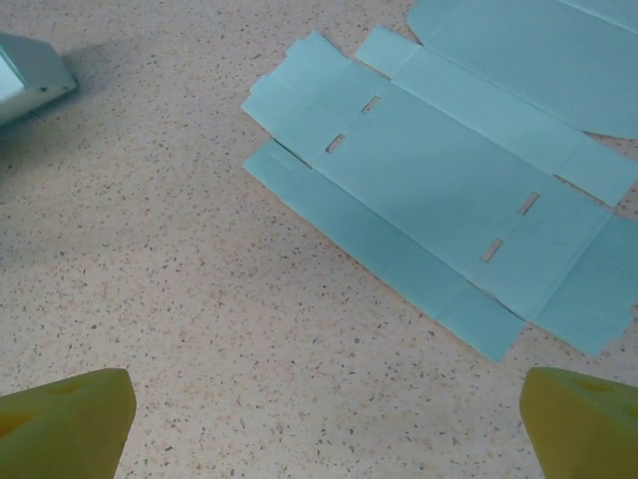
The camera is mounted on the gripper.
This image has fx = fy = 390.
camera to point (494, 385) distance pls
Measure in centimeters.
About 24.5 cm.

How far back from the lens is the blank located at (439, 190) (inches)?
I'd estimate 11.5 in.

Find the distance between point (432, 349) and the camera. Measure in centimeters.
I'd say 25.7 cm.

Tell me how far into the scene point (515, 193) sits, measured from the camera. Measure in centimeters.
Estimated at 28.1 cm.

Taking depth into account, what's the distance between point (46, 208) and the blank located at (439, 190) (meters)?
Best guess: 0.337 m.

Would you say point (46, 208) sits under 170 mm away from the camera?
no

